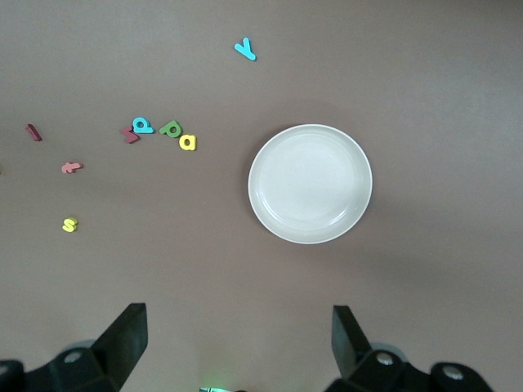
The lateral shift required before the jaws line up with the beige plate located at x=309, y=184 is 9 cm right.
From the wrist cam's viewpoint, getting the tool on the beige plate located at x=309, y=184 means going up.
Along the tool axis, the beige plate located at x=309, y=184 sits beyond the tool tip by 37 cm.
